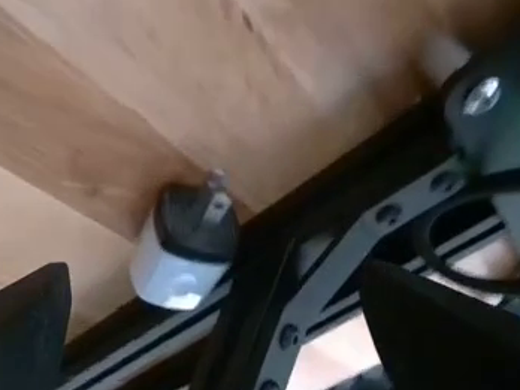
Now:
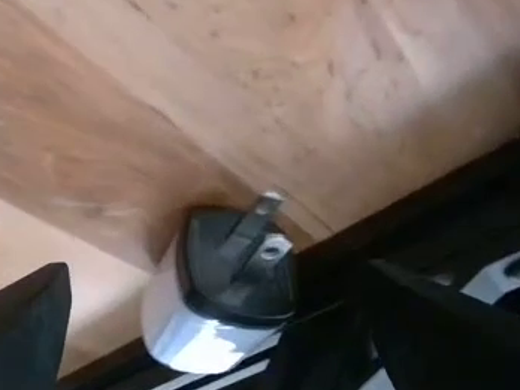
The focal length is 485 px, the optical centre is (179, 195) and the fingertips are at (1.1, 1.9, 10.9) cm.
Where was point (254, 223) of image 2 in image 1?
[205, 191]
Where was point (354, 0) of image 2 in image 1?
[259, 45]
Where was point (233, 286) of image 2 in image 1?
[194, 233]
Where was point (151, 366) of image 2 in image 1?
[138, 321]
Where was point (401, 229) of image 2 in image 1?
[308, 197]
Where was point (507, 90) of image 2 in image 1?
[365, 100]
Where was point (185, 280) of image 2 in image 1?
[161, 234]
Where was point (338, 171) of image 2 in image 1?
[261, 156]
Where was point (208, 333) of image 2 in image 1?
[180, 269]
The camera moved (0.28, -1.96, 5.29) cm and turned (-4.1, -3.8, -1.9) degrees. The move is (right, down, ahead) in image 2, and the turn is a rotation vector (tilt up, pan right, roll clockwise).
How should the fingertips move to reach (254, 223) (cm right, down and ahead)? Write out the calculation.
Same point in image 1: (205, 191)
Lens distortion: small
Without the rotation = (205, 191) rotated by (4.1, 3.8, 1.9) degrees = (238, 157)
Shift in y = 157 - 223 = -66 px
Pixels from centre = 157 - 195 = -38 px
Depth = (focal length * move down - pixels from centre * move ahead) / shift = (485 * (-1.96) - (-38) * 5.29) / (-66) = (-950.6 - (-201.02)) / (-66) = -749.58 / (-66) = 11.4 cm
Right of the camera = (x - centre x) * depth / focal length = (254 - 179) * 11.4 / 485 = 1.8 cm
Down from the camera = (y - centre y) * depth / focal length = (223 - 195) * 11.4 / 485 = 0.7 cm
From the fingertips = (right, down, depth) - fingertips = (1.8, 0.7, 11.4) - (1.1, 1.9, 10.9) = (0.7, -1.2, 0.5) cm
If I closed now, would that point be between the fingertips? maybe
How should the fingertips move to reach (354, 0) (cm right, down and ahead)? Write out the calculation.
Same point in image 1: (259, 45)
Lens distortion: small
Without the rotation = (259, 45) rotated by (4.1, 3.8, 1.9) degrees = (301, 7)
Shift in x = 301 - 354 = -53 px
Pixels from centre = 301 - 179 = 122 px
Depth = (focal length * move right - pixels from centre * move ahead) / shift = (485 * 0.28 - 122 * 5.29) / (-53) = (135.8 - 645.38) / (-53) = -509.58 / (-53) = 9.6 cm
Right of the camera = (x - centre x) * depth / focal length = (354 - 179) * 9.6 / 485 = 3.5 cm
Down from the camera = (y - centre y) * depth / focal length = (0 - 195) * 9.6 / 485 = -3.9 cm
From the fingertips = (right, down, depth) - fingertips = (3.5, -3.9, 9.6) - (1.1, 1.9, 10.9) = (2.4, -5.8, -1.3) cm
If I closed now, would that point be between the fingertips? no
